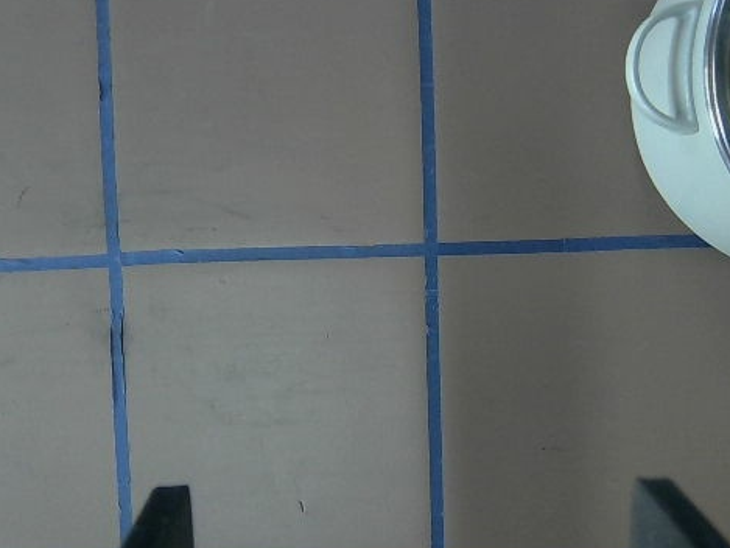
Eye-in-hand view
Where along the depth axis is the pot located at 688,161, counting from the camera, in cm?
About 42.3 centimeters.
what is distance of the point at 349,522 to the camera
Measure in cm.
About 55.4 centimeters.
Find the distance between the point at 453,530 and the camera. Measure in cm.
About 55.2 centimeters.
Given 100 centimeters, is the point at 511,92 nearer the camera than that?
Yes.
